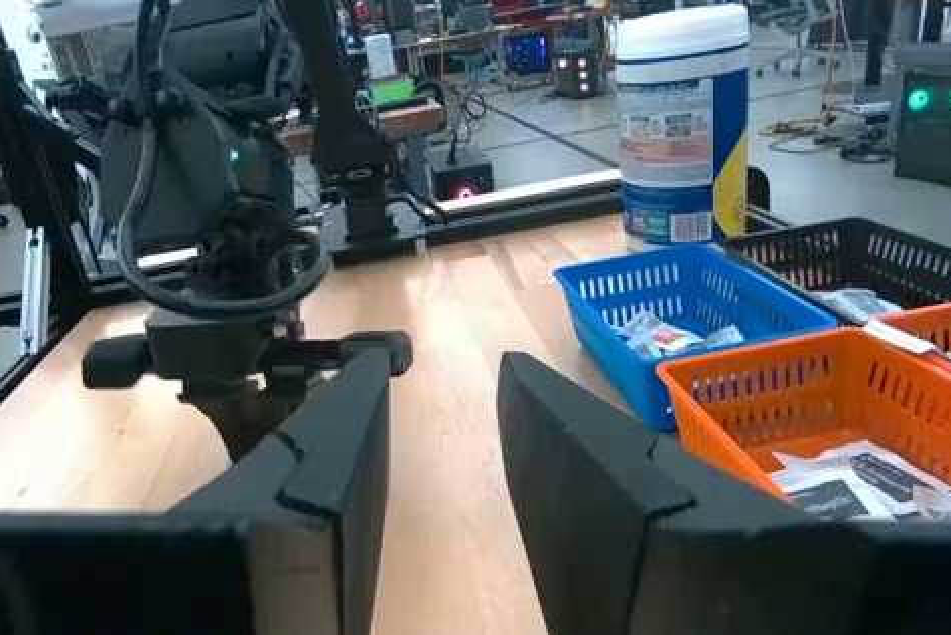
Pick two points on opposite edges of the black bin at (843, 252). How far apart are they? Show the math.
Real size ≈ 4.8 cm
Opposite edges: (872, 289), (883, 225)
Size in the image = √((883 − 872)² + (289 − 225)²) = 65 px
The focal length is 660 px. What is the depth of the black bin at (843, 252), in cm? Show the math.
Depth = focal length × real size ÷ size in the image = 660 × 4.8 ÷ 65 = 48.7 cm
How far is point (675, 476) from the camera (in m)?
0.065
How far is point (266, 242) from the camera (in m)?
0.348
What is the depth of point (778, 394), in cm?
36.2
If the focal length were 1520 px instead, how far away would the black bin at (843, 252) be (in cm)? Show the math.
Depth = focal length × real size ÷ size in the image = 1520 × 4.8 ÷ 65 = 112.2 cm
